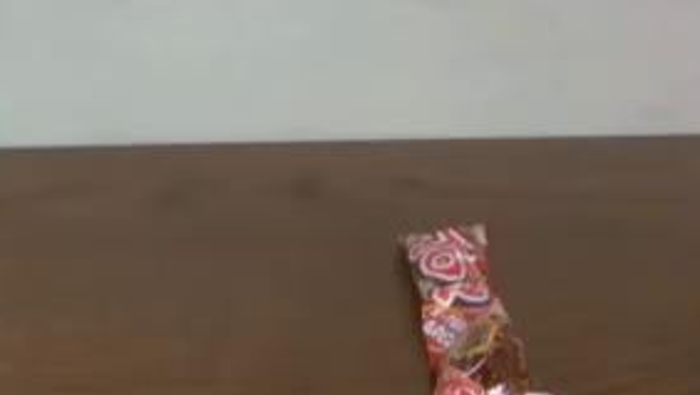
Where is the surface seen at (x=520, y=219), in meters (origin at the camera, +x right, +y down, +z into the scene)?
(0.103, 0.015, 0.532)

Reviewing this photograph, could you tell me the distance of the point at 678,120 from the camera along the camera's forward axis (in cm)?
68.3

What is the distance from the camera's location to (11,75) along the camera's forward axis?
553mm

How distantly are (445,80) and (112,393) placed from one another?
14.58 inches

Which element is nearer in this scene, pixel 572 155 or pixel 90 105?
pixel 90 105

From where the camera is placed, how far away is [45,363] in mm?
361

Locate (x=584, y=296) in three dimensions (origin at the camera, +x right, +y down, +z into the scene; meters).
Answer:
(0.123, 0.054, 0.457)

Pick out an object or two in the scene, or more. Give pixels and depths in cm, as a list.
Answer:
- red candy bar (480, 331): 37.9 cm

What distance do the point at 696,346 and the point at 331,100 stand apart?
0.30 metres

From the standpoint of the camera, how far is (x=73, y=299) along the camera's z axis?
16.20 inches

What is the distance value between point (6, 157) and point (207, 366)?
0.29 meters

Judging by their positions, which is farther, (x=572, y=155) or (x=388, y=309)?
(x=572, y=155)

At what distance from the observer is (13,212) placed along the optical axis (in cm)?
49.0

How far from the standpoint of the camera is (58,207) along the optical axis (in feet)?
1.64

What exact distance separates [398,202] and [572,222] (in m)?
0.11

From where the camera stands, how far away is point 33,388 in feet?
1.13

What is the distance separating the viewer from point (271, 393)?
0.36m

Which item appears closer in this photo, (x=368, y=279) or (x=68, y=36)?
(x=368, y=279)
